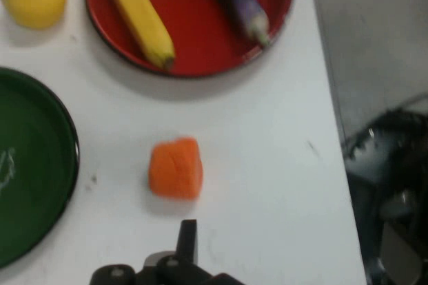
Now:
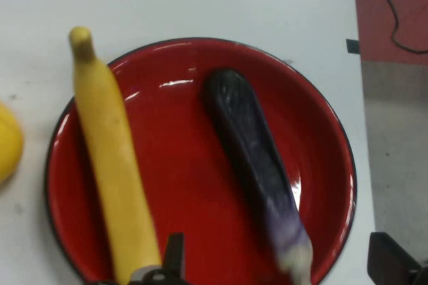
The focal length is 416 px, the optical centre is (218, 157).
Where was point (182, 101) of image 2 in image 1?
out of view
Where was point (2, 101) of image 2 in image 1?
out of view
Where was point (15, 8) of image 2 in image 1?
out of view
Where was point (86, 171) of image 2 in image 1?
[110, 1]
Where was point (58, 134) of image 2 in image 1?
out of view
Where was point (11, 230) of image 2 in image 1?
[71, 50]
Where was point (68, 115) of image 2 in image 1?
out of view
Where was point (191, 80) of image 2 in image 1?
out of view
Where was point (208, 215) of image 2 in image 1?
[197, 17]
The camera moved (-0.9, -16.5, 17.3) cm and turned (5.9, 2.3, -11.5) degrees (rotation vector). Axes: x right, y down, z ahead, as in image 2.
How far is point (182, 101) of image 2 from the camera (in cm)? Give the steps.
Same point in image 1: out of view, so can't triangulate
Estimated depth ~ 37.3 cm
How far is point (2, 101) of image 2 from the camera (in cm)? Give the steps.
Same point in image 1: out of view, so can't triangulate
Estimated depth ~ 36.3 cm
